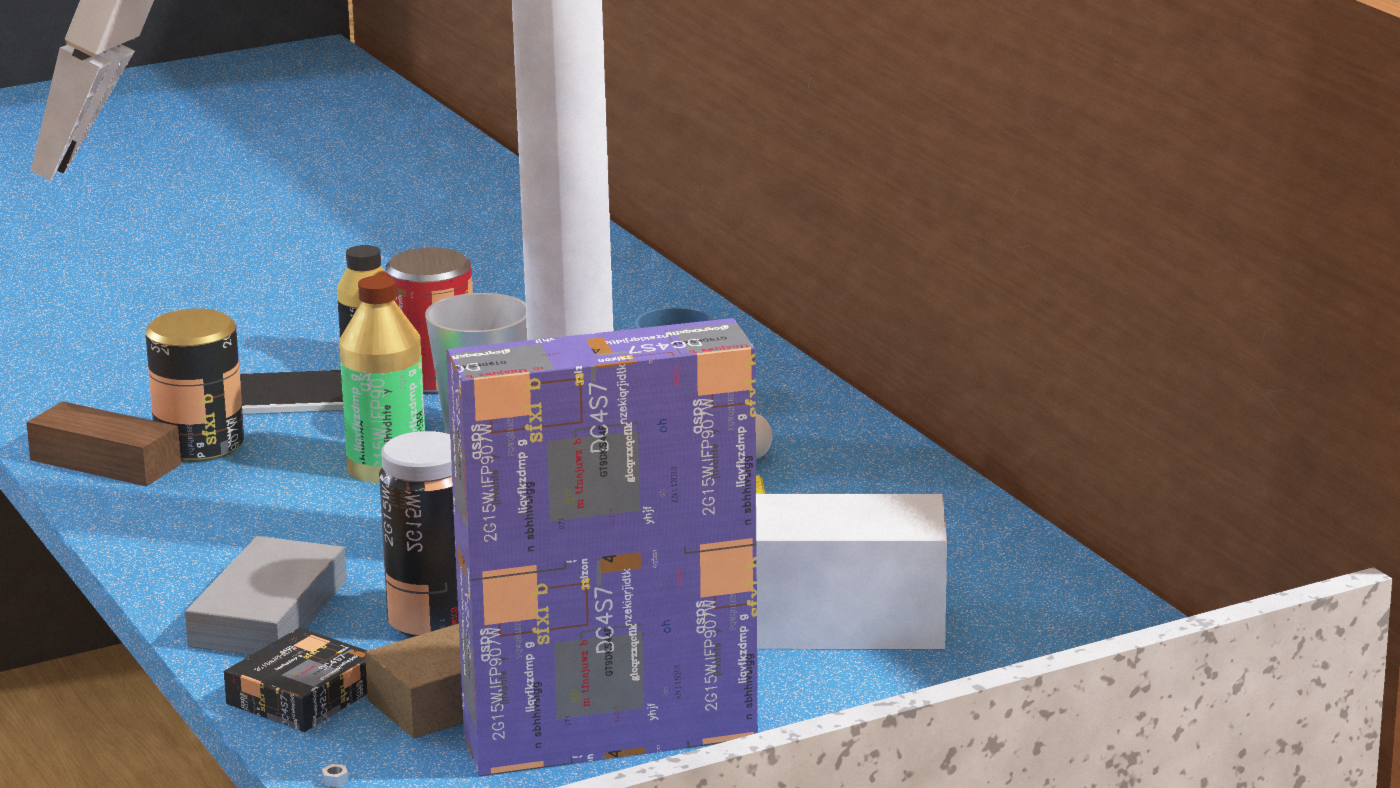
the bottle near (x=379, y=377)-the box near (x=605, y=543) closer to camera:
The box.
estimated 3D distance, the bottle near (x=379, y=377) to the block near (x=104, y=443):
24 cm.
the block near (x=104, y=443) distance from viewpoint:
273 cm.
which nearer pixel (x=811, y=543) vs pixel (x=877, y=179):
Pixel (x=811, y=543).
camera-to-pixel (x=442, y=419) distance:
284 cm.
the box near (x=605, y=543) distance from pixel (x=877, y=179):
69 cm.
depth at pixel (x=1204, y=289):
243 cm.
